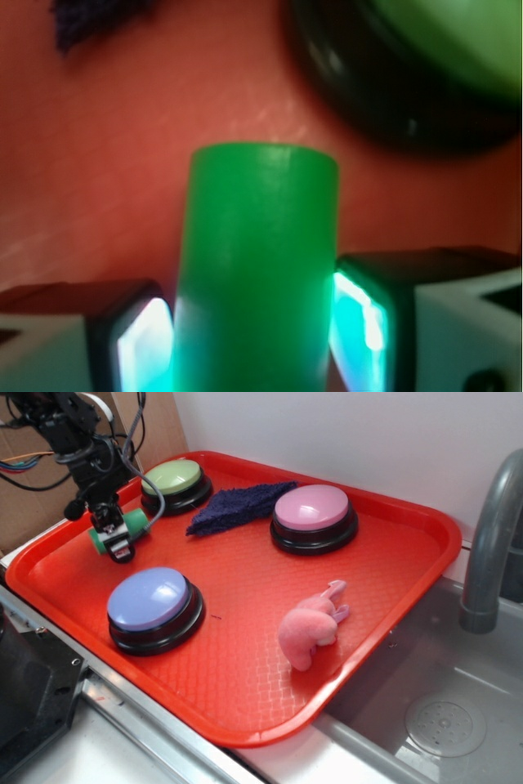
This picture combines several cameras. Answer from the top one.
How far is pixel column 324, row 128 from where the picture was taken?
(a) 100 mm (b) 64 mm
a
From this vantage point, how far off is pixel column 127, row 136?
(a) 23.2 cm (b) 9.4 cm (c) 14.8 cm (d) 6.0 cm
b
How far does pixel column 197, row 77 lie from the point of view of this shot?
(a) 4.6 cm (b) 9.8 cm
b
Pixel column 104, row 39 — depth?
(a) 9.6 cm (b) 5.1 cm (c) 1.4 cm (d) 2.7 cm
a
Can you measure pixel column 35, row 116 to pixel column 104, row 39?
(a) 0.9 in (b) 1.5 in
b
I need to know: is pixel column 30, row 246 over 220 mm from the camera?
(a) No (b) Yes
a
